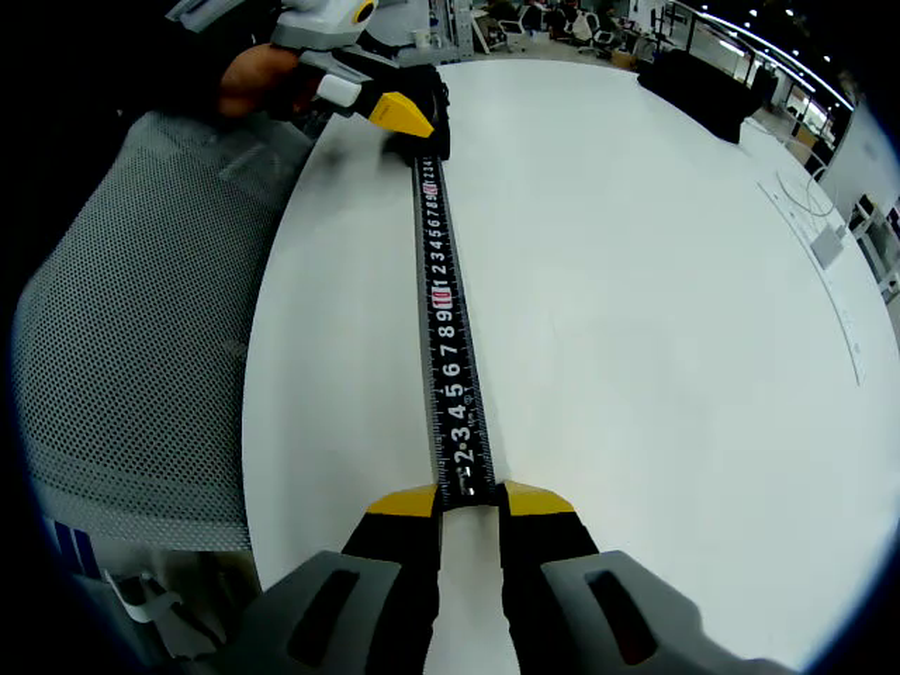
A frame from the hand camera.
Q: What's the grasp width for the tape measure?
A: 1.0 inches
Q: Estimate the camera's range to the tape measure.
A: 4.9 inches
